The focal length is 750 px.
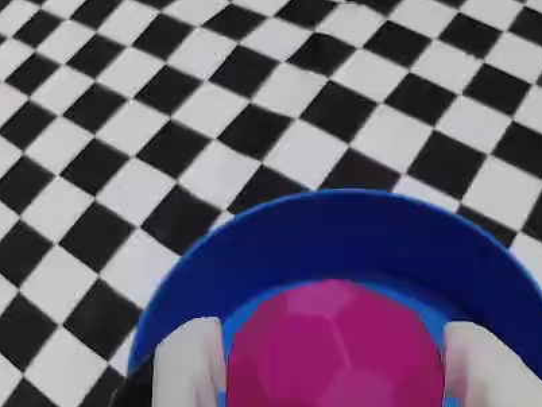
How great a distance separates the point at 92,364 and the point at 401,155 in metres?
0.117

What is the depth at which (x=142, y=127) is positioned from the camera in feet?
0.830

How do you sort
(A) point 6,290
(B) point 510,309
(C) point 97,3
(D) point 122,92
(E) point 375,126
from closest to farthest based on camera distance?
1. (B) point 510,309
2. (A) point 6,290
3. (E) point 375,126
4. (D) point 122,92
5. (C) point 97,3

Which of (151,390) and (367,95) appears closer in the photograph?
(151,390)

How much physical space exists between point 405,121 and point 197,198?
0.238 feet

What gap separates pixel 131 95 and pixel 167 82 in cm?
1.4

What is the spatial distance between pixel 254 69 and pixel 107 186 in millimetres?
68

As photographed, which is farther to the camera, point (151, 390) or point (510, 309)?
point (510, 309)

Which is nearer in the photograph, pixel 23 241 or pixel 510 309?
pixel 510 309

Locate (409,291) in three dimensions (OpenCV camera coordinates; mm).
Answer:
(38, 25, 204)

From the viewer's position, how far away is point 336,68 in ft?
0.848

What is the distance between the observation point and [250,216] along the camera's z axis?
0.183 metres

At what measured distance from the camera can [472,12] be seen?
0.270m

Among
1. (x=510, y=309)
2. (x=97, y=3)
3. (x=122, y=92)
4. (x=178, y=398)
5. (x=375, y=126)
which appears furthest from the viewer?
(x=97, y=3)

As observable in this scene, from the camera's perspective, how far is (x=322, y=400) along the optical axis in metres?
0.109

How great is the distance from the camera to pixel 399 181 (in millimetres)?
229

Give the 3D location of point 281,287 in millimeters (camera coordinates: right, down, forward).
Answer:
(3, 24, 212)

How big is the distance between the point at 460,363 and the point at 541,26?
19.5 centimetres

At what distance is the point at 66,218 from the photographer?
0.234 metres

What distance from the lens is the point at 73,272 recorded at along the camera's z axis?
0.730 feet

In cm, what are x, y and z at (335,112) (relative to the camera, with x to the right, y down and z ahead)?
(2.1, -3.0, 24.7)

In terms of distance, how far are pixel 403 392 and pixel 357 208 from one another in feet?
0.261

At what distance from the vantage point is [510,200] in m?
0.221
